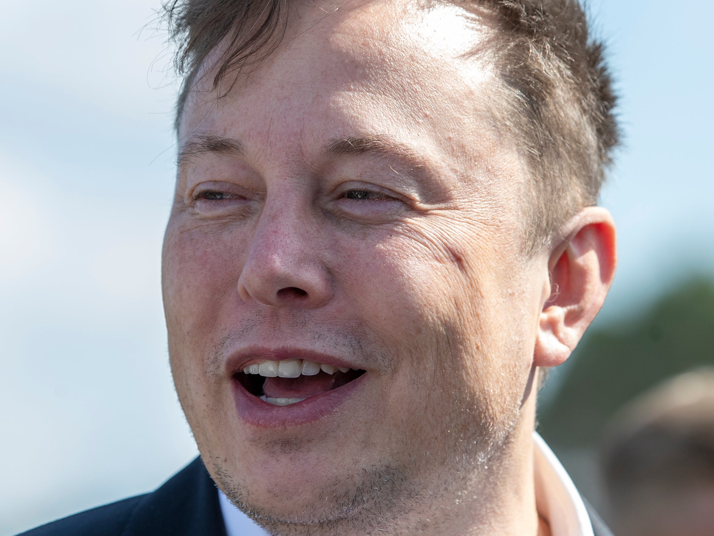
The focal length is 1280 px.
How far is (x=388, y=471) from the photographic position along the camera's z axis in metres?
2.27

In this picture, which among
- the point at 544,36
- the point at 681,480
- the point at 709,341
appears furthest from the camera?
the point at 709,341

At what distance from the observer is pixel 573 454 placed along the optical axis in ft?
56.6

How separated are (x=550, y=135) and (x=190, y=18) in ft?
2.62

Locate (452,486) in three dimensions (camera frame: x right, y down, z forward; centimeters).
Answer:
(18, 41, 240)

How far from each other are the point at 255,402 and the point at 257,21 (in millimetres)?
740

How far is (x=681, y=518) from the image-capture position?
4.01 m

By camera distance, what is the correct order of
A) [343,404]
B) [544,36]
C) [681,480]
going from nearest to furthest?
[343,404] < [544,36] < [681,480]

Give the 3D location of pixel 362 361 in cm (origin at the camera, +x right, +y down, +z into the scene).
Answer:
(1, 16, 223)

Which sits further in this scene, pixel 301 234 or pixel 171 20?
pixel 171 20

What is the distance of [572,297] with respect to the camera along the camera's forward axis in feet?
9.11

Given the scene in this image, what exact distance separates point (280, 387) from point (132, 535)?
43 cm

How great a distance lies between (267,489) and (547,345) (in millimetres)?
738

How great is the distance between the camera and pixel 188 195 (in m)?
2.47

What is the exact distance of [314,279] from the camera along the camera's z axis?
2221 millimetres

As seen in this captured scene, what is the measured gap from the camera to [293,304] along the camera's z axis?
2.24 meters

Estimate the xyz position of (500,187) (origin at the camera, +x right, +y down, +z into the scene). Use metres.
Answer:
(0.28, -0.16, 2.51)

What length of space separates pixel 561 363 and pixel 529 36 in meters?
0.70

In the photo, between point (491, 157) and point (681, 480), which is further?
point (681, 480)

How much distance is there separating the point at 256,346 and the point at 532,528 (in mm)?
862

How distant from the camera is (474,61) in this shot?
253 centimetres

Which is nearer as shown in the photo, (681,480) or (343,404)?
(343,404)

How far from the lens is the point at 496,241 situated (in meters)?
2.47
